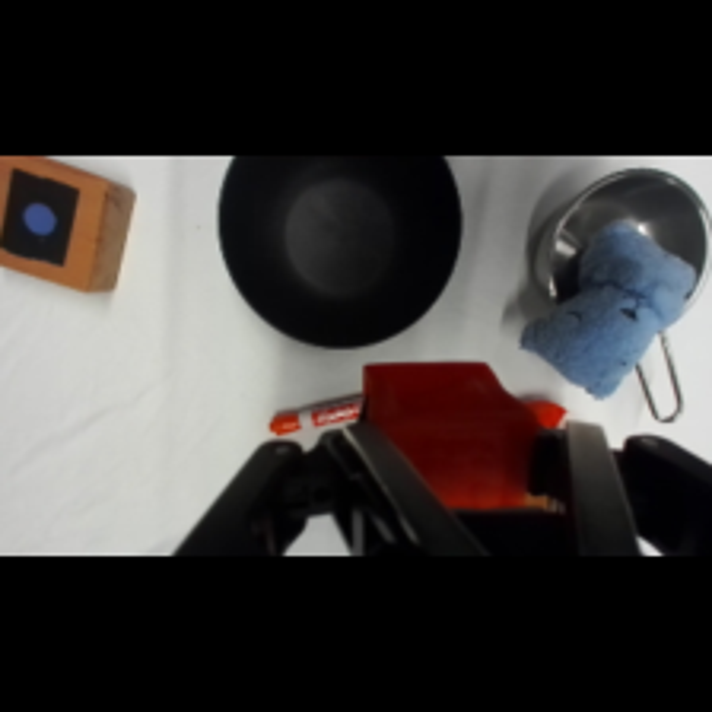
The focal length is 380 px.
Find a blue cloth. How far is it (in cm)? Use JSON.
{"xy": [634, 290], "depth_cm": 26.6}
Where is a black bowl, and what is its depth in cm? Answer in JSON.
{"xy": [328, 249], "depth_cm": 33.6}
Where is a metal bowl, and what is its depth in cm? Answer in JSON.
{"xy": [662, 208], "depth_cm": 31.8}
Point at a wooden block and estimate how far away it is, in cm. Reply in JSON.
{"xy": [61, 224], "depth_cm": 29.1}
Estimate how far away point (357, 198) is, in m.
0.33
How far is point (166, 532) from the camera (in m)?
0.39
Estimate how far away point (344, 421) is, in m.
0.36
